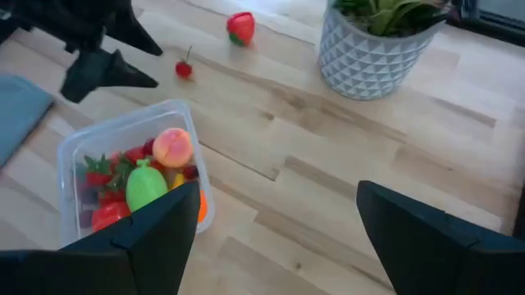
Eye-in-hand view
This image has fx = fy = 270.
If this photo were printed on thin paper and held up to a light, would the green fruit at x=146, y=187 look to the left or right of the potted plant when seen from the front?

Left.

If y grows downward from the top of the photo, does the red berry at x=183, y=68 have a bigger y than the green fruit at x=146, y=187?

No.

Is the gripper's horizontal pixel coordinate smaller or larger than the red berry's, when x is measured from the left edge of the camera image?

Larger.

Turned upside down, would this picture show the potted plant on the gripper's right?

No.

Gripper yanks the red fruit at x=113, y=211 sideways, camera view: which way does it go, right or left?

Right.

